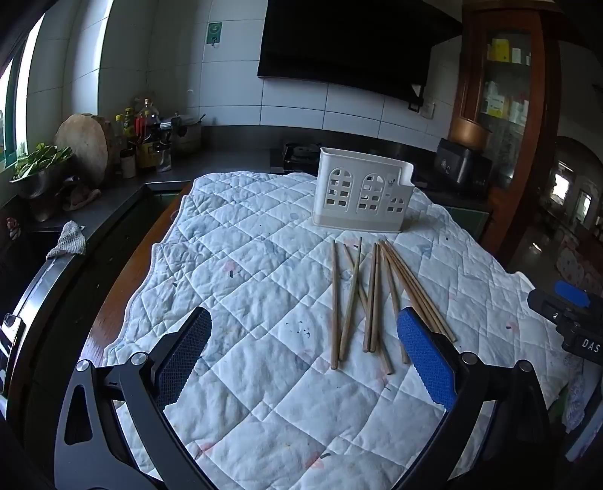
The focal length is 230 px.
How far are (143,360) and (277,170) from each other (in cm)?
80.0

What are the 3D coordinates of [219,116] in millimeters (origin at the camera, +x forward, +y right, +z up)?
(1008, -430, 653)

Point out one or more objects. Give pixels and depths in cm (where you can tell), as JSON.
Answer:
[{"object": "white quilted cloth", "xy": [264, 264], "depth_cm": 34.0}, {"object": "white plastic utensil holder", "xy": [364, 192], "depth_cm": 41.1}, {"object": "round wooden board", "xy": [85, 147]}]

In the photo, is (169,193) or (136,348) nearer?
(136,348)

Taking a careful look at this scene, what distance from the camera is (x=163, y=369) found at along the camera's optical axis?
0.060m

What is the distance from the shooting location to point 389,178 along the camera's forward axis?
396 millimetres

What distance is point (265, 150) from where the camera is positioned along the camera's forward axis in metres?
1.060

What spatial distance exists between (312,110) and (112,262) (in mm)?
1106

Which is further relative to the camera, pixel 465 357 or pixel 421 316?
pixel 421 316

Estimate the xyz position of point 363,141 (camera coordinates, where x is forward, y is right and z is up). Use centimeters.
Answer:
(116.7, 33.1, 56.6)

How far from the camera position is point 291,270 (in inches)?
13.19

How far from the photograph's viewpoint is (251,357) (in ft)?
0.698

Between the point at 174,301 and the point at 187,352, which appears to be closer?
the point at 187,352

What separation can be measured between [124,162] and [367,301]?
2.951 ft

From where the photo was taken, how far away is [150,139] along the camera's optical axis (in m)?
0.676

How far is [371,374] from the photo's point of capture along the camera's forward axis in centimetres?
20.8

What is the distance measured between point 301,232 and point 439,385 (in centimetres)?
37.1

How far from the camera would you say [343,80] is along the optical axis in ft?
3.049
